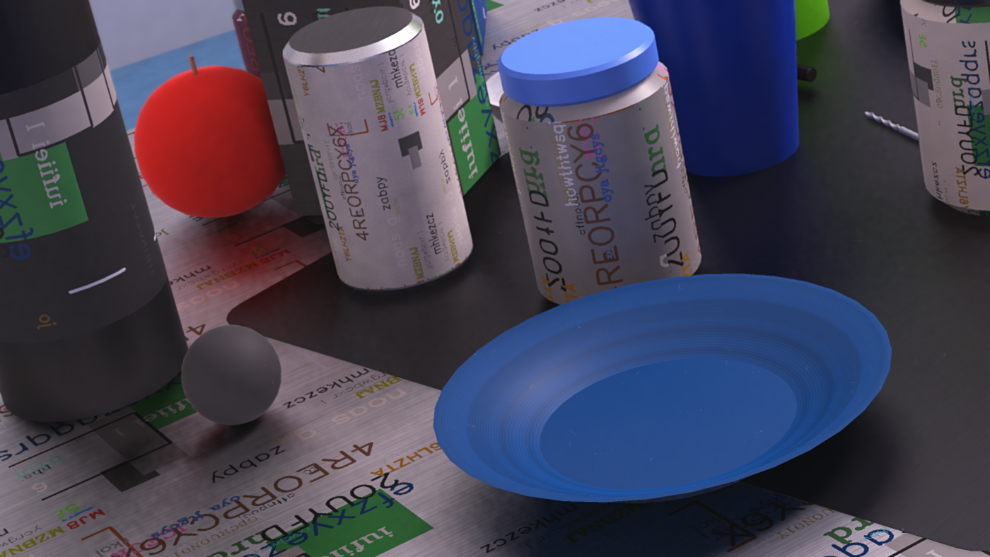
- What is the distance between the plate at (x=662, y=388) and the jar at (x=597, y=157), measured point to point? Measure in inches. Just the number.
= 4.3
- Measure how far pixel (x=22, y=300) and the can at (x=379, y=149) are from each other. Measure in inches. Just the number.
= 6.8
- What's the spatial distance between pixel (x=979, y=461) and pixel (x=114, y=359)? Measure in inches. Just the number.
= 15.4
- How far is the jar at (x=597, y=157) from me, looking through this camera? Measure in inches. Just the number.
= 39.5
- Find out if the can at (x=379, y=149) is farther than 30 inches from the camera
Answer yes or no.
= yes
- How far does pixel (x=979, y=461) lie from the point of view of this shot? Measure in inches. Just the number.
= 34.1
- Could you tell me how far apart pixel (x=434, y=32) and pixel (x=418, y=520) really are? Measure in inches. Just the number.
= 13.1
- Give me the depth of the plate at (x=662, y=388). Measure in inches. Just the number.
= 37.7
